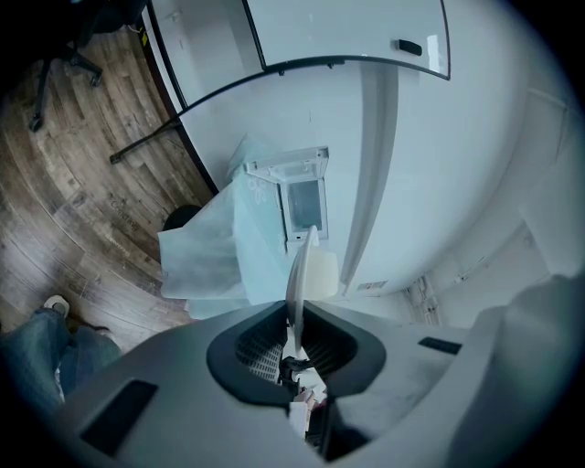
Say the depth of point (285, 161). (Unit: inches)
Answer: That's 14.3 inches.
Say the depth of point (286, 190). (Unit: inches)
Answer: That's 29.6 inches.
Say the depth of point (221, 295). (Unit: inches)
Answer: That's 14.1 inches.
Say the depth of point (188, 183). (Unit: inches)
Answer: That's 35.9 inches.
Say the depth of point (287, 180). (Unit: inches)
Answer: That's 27.3 inches.
Say the depth of point (411, 229). (Unit: inches)
Answer: That's 48.1 inches.
